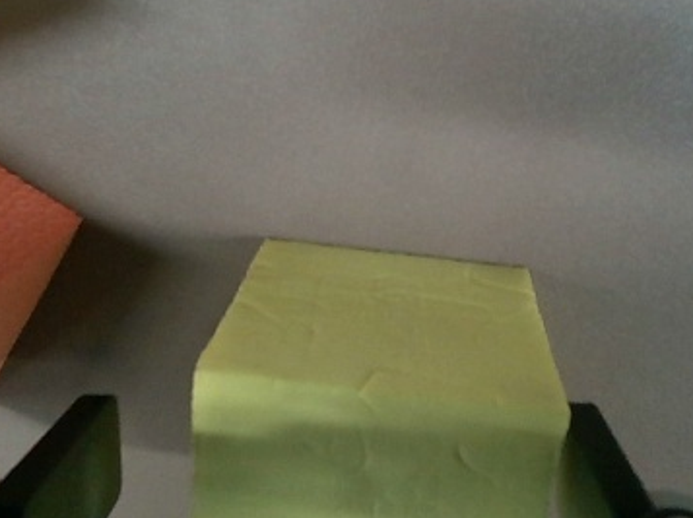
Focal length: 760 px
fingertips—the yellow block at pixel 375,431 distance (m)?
~0.040 m.
